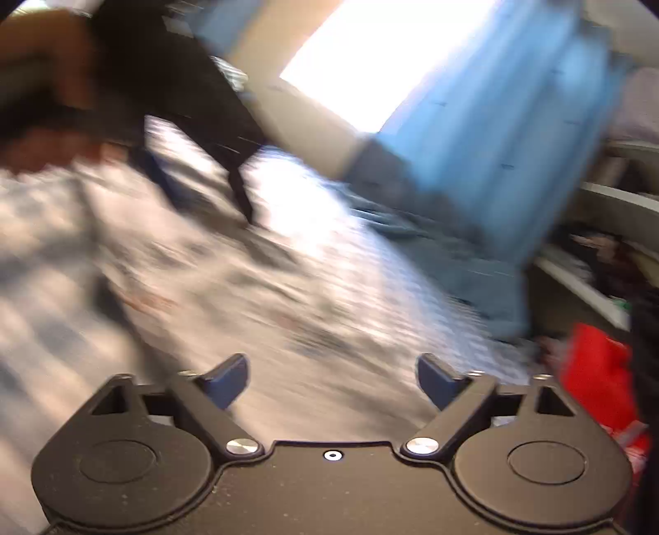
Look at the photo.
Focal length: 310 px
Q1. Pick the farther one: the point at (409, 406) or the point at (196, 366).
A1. The point at (409, 406).

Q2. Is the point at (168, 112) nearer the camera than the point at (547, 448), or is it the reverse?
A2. The point at (547, 448).

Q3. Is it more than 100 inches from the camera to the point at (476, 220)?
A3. No.

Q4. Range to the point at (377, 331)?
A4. 15.6 inches.

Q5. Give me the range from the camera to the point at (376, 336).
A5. 15.1 inches.

